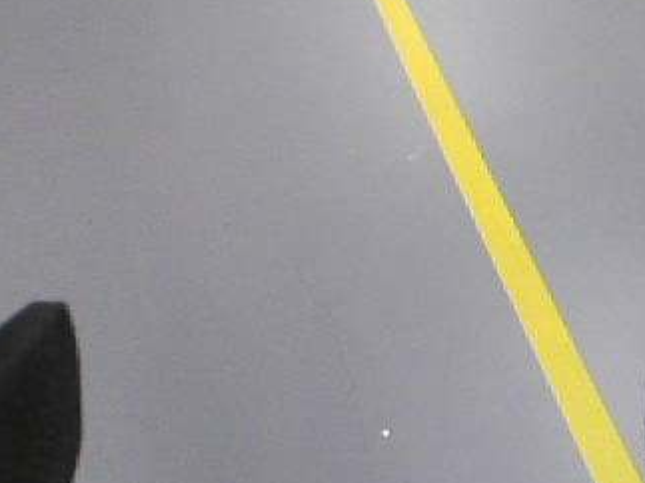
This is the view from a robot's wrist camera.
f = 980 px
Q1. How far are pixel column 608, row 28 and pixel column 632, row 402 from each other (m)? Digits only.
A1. 0.83

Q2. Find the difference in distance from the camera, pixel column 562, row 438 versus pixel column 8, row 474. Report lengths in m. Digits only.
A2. 1.10

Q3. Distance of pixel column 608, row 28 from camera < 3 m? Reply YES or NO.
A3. YES

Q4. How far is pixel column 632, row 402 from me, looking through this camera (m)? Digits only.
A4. 0.93

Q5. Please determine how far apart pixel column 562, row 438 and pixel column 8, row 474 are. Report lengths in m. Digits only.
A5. 1.16

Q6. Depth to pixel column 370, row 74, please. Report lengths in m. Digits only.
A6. 1.55

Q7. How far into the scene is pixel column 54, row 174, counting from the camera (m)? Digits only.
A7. 1.48

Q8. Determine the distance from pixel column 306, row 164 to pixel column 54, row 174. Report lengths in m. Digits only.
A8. 0.37

